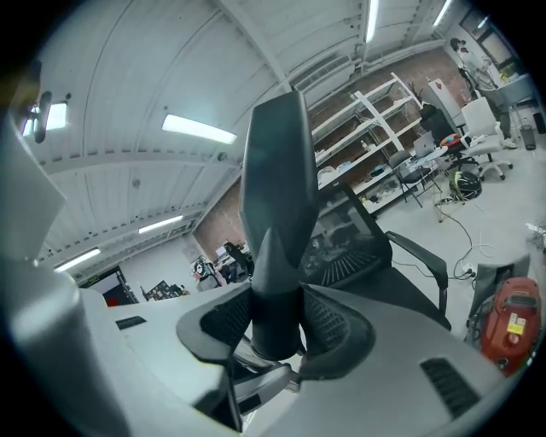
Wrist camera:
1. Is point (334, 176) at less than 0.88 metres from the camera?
No.
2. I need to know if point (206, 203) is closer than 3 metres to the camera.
No.
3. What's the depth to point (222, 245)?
Somewhere near 4.46 metres.
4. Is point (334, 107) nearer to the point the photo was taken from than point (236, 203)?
Yes.
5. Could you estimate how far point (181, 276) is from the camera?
3.91 metres, roughly.
